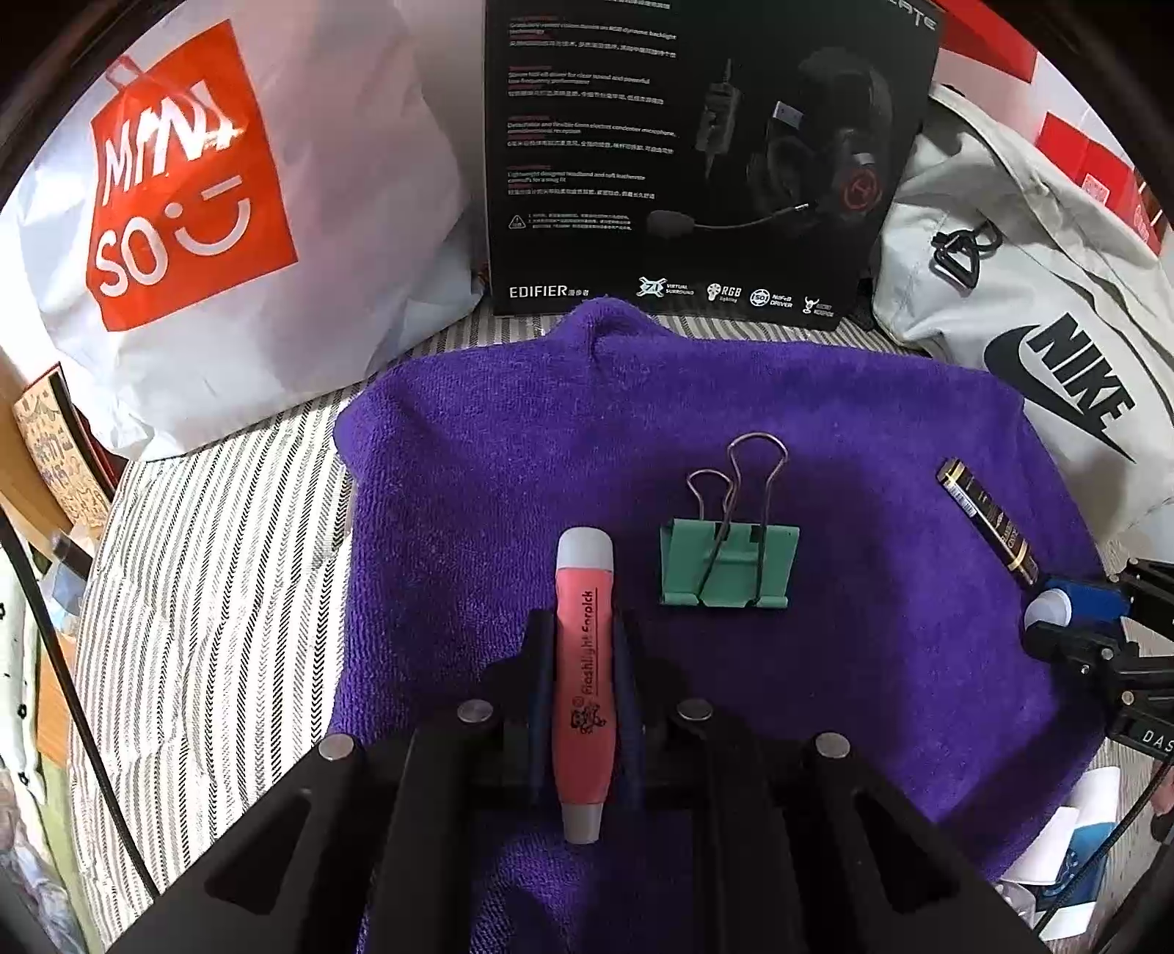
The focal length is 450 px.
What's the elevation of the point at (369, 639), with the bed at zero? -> 0.036 m
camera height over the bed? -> 0.135 m
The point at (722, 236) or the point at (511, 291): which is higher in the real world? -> The point at (722, 236)
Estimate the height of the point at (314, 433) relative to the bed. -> 0.000 m
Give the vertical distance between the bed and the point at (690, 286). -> 0.021 m
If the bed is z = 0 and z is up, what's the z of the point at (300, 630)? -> 0.000 m
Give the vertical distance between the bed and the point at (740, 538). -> 0.026 m
